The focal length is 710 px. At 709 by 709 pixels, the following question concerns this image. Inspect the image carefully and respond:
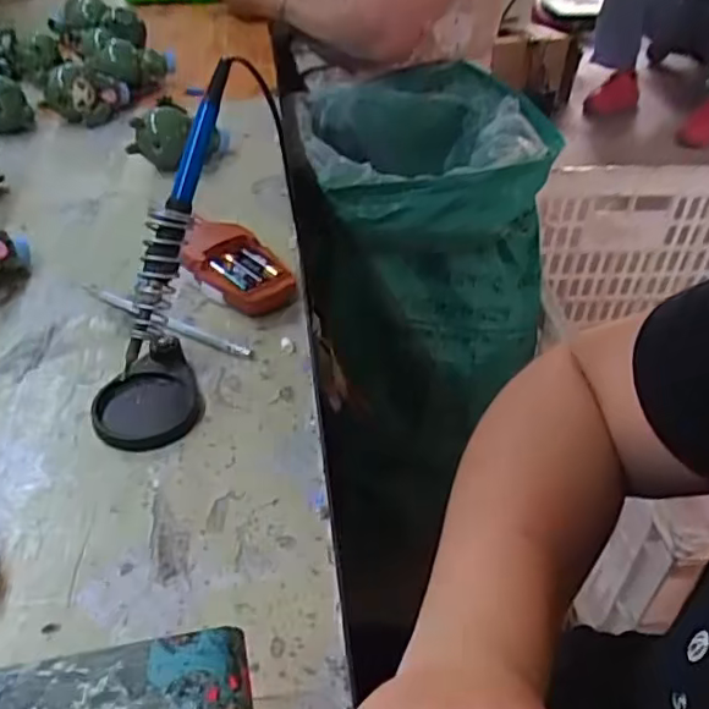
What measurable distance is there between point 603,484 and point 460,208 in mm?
565

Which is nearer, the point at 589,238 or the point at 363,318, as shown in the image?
the point at 363,318

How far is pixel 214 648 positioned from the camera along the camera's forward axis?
0.848 feet

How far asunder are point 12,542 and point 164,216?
211mm

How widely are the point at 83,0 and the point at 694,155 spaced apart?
2.285 m

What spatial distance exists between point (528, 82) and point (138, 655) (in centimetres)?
248.7

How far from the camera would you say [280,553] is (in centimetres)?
39.7

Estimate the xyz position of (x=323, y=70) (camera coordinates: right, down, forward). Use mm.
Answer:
(-48, -438, 1099)

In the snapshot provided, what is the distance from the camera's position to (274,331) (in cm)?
54.4

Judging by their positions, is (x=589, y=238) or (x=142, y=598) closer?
(x=142, y=598)

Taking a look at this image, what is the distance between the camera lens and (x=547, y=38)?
257.6 centimetres

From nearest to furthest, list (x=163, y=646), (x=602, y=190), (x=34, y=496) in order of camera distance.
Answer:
(x=163, y=646), (x=34, y=496), (x=602, y=190)

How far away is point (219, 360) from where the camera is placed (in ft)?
1.684

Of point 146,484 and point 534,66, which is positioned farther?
point 534,66

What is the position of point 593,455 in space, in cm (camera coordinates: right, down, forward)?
(11.2, 4.7, 33.6)

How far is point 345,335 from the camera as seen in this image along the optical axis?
2.986ft

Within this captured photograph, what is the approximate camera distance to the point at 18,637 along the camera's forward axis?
0.357m

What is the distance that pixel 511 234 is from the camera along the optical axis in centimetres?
95.5

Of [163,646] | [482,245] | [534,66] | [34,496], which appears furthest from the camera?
[534,66]

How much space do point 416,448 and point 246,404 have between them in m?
0.502

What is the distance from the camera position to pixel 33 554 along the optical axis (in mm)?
393

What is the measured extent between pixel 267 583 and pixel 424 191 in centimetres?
56.3

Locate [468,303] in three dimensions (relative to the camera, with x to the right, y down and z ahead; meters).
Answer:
(0.149, -0.066, 0.929)
